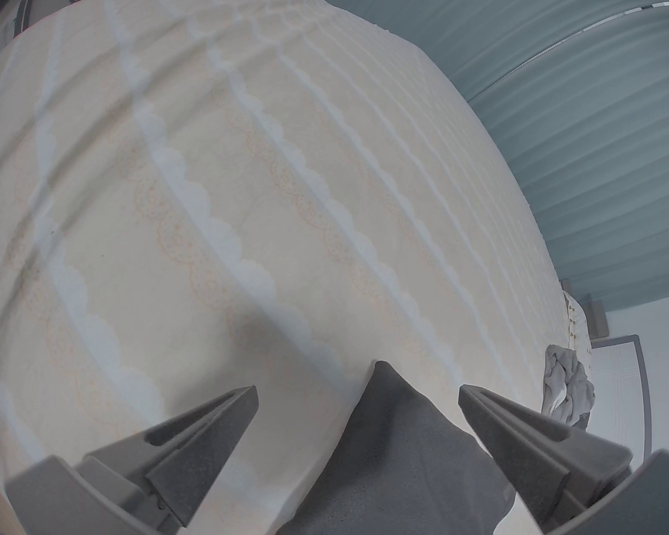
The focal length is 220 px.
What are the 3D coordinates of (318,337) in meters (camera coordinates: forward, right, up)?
(0.120, -0.010, -0.039)

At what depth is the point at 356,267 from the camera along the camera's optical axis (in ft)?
0.49

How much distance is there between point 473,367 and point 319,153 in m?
0.25

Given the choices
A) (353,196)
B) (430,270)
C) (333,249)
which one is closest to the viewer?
(333,249)

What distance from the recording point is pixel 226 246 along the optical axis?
0.362ft

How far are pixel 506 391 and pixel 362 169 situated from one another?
0.33 meters

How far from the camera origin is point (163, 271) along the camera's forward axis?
9.1cm

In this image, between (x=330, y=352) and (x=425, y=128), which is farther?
(x=425, y=128)

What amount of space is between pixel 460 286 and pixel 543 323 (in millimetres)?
451

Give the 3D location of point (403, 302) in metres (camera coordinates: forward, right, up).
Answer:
(0.160, 0.052, -0.026)

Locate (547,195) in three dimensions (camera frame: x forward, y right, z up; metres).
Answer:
(0.908, 1.230, 0.456)

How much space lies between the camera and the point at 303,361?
11.2 cm

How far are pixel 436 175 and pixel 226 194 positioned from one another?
0.832 feet

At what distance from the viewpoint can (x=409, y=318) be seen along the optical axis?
159 mm

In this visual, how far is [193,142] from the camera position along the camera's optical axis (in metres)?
0.11

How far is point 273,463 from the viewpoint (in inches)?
3.33

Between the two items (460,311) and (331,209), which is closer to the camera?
(331,209)

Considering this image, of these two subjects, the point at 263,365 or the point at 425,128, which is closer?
the point at 263,365

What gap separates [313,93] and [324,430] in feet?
0.90

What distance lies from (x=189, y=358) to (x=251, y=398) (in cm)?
3.4

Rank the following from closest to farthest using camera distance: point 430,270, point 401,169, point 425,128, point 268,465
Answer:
point 268,465
point 430,270
point 401,169
point 425,128

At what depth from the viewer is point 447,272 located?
0.669 feet

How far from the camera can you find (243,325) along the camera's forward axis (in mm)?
103
